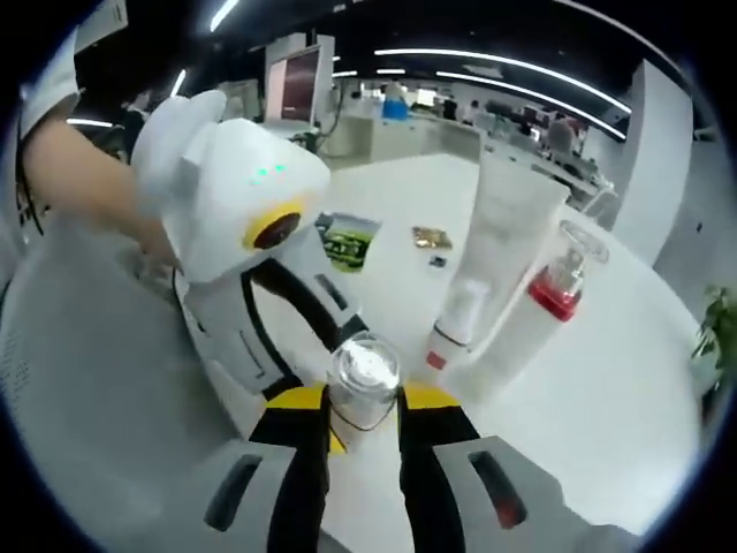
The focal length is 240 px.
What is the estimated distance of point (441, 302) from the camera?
0.950 ft

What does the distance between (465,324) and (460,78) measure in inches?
198.79

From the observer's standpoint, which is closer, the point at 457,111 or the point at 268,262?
the point at 268,262

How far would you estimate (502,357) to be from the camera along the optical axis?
155 mm

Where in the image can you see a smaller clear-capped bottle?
(455, 323)

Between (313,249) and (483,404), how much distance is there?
20.2 cm

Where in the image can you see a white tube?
[507, 230]

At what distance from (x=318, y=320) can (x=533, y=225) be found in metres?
0.148

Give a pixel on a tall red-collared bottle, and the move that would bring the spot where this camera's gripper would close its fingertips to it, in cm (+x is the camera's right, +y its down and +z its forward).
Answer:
(559, 288), offset (10.9, -4.9, -1.2)

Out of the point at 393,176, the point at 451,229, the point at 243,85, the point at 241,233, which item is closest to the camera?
the point at 241,233

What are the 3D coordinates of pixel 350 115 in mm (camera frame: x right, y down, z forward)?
(-188, -2260, 2848)

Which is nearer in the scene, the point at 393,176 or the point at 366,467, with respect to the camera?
the point at 366,467

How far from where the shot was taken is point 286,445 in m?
0.058

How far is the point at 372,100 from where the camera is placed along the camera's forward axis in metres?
2.751

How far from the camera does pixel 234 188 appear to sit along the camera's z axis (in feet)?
0.224

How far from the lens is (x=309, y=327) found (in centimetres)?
25.2

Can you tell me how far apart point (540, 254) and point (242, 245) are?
163 millimetres

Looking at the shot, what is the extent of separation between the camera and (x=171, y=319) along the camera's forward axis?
0.779ft

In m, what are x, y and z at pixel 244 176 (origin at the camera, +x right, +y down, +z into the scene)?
(-0.040, -0.034, 0.069)

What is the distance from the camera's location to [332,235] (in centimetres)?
38.5
